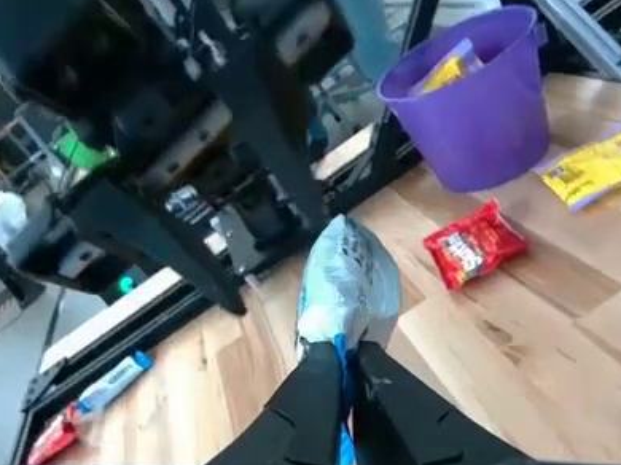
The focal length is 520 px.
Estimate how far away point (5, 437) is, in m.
2.684
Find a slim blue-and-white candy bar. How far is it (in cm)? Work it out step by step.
Location: (110, 386)
Opposite edges: (80, 412), (145, 353)
Size in pixels = √((145 − 80)² + (412 − 353)²) = 88 px
Real size ≈ 9.3 cm
Distance = focal length × real size ÷ size in pixels = 520 × 9.3 ÷ 88 = 55.0 cm
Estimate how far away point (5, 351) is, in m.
3.640
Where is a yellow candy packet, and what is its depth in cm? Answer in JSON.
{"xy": [612, 163], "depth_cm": 40.2}
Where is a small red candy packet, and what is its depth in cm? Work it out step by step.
Location: (478, 241)
Opposite edges: (438, 266), (508, 225)
Size in pixels = √((508 − 438)² + (266 − 225)²) = 81 px
Real size ≈ 6.5 cm
Distance = focal length × real size ÷ size in pixels = 520 × 6.5 ÷ 81 = 41.7 cm
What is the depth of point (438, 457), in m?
0.060
